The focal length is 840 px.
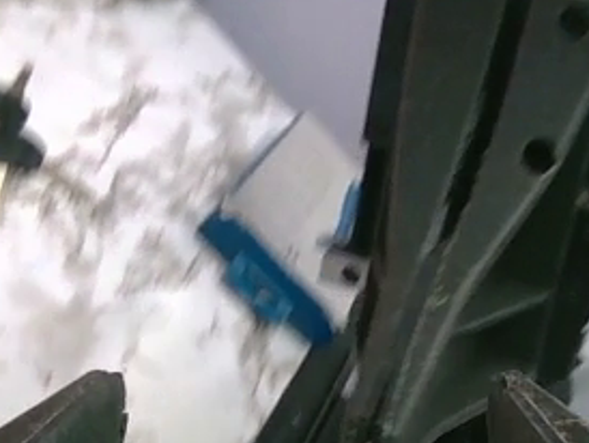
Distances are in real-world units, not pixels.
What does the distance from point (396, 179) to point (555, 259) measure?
1.97 inches

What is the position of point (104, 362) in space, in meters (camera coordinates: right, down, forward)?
(-0.099, 0.074, 0.442)

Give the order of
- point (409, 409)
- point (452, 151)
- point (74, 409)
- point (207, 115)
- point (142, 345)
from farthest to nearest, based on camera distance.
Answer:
point (207, 115), point (142, 345), point (452, 151), point (409, 409), point (74, 409)

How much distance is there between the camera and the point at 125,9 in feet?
2.199

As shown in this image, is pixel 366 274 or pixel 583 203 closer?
pixel 583 203

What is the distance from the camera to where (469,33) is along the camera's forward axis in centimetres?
20.3

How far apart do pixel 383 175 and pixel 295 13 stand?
0.556 m

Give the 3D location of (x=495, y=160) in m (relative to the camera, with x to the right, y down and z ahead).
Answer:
(0.046, -0.014, 0.193)

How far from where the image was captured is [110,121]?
57.0 centimetres

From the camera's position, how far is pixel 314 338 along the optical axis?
0.573 metres

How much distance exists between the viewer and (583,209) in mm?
215

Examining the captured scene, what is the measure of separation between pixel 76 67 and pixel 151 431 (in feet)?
0.870

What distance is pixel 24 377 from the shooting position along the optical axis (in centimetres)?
40.2

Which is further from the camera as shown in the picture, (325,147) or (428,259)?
(325,147)

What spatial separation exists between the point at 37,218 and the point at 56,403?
360 millimetres

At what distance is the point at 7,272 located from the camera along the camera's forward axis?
434 mm

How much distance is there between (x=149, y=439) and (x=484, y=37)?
0.992 ft

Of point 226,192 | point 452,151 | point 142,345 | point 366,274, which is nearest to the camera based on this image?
point 452,151

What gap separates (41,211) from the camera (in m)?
0.477

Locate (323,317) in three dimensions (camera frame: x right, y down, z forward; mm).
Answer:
(20, 65, 566)

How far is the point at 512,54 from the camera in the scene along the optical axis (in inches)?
8.00

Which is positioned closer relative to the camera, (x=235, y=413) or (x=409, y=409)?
(x=409, y=409)

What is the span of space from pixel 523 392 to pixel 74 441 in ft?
0.223
